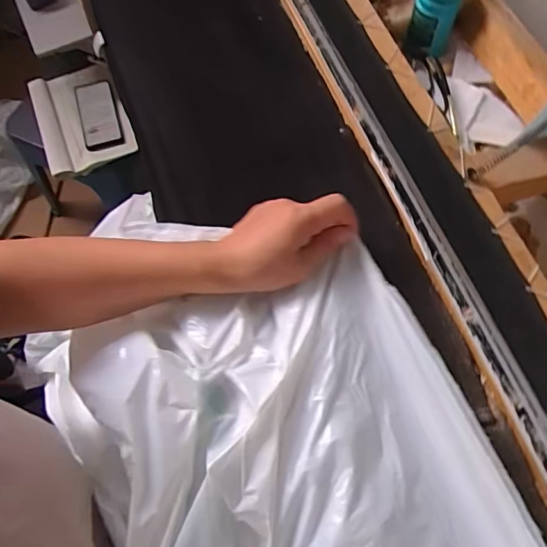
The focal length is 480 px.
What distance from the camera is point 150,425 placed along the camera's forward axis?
35.1 cm

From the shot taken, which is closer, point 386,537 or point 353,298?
point 386,537

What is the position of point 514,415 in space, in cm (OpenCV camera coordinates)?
(19.6, 11.5, 38.9)

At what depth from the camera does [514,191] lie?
41.4 centimetres

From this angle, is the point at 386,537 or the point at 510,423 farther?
the point at 510,423

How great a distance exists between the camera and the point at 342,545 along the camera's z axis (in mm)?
338

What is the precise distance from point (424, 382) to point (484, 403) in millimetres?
63

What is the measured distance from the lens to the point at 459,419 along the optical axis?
0.373m

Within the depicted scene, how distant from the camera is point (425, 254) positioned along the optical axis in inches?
17.49

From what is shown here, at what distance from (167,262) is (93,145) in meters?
0.641

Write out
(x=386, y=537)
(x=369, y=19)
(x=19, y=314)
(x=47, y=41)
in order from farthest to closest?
(x=47, y=41) > (x=369, y=19) > (x=19, y=314) > (x=386, y=537)

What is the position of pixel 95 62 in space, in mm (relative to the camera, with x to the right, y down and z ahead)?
(-359, -426, 967)

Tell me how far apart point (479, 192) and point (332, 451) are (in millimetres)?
234

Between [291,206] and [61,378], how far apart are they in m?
0.333

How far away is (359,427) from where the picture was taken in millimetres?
375

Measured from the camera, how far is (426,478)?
36.7cm

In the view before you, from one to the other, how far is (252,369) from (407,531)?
0.163 m

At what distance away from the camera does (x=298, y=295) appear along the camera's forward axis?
0.408 meters

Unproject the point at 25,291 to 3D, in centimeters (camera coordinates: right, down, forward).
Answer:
(-19.5, 1.4, 37.6)

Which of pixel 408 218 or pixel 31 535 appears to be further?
pixel 408 218

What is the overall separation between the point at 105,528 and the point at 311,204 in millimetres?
339

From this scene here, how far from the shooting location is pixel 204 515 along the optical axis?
13.26 inches

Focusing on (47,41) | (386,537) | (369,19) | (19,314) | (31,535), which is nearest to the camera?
(31,535)
